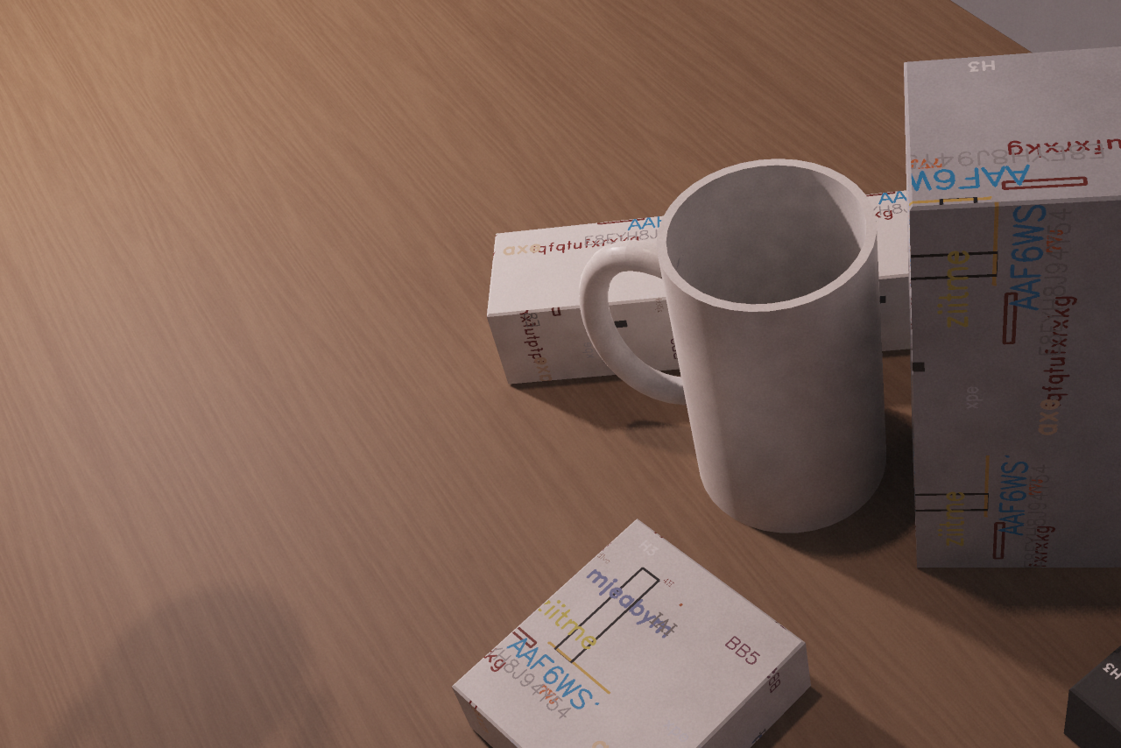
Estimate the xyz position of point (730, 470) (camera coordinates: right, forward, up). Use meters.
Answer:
(0.056, 0.502, -0.032)

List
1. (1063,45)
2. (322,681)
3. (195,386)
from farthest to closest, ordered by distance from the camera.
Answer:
1. (1063,45)
2. (195,386)
3. (322,681)

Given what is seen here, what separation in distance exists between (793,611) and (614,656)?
0.067 m

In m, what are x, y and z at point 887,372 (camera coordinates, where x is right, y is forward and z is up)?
(0.120, 0.554, 0.000)

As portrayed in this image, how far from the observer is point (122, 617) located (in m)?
0.545

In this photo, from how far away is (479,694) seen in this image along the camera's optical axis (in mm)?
465

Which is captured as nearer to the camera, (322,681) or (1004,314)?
(1004,314)

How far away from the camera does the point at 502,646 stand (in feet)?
1.558

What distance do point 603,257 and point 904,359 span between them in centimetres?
13.5

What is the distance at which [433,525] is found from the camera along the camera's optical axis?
1.794 ft

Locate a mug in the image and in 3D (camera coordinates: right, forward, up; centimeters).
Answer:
[764,363], at (6.1, 45.2, 0.3)

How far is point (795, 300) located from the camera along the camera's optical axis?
0.435m

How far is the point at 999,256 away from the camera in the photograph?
38.7cm

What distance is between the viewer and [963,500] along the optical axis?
46.6cm

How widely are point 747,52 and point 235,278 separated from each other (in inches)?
9.96

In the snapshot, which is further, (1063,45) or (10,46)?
(1063,45)

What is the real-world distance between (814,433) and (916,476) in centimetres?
3.5

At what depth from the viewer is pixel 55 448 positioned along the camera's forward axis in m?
0.608
